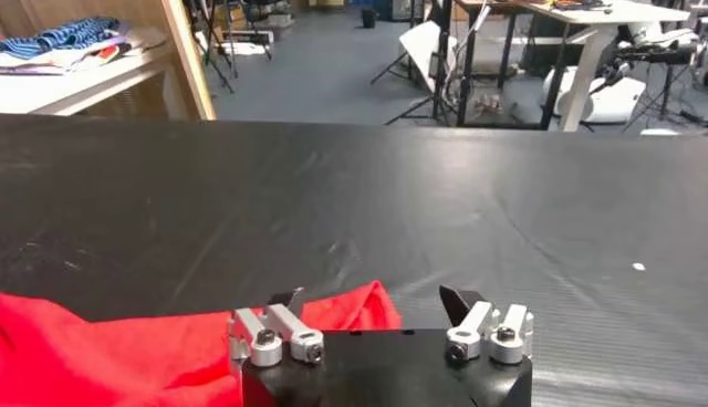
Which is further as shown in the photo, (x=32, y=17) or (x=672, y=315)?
(x=32, y=17)

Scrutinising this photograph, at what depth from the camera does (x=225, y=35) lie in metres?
4.36

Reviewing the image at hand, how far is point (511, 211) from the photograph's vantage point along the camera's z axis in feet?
1.14

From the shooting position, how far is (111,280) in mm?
294

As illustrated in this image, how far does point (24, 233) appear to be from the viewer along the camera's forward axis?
0.35 meters

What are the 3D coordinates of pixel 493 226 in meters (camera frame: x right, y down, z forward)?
(0.125, 0.015, 0.330)

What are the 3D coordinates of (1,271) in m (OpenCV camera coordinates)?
(-0.301, 0.053, 0.306)

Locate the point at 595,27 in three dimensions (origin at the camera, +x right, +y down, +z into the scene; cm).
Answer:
(74.4, -56.6, 112.0)

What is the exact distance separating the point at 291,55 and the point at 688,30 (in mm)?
3578

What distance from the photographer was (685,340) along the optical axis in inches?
9.20

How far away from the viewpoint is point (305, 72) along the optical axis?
138.31 inches

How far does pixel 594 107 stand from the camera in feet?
7.42

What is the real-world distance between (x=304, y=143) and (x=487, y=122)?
7.332 feet

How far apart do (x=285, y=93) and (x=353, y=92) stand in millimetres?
572

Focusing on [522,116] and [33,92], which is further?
[522,116]

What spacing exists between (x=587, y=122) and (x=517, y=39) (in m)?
1.64

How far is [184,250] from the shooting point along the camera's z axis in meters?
0.32

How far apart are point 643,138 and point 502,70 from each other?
2931 millimetres

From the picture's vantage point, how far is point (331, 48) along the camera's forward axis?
14.076 ft

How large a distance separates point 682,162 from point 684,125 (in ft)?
8.28

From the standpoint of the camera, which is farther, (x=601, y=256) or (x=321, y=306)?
(x=601, y=256)

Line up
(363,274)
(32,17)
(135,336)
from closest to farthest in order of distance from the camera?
(135,336), (363,274), (32,17)

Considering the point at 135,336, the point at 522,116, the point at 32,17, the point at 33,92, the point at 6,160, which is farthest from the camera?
the point at 522,116
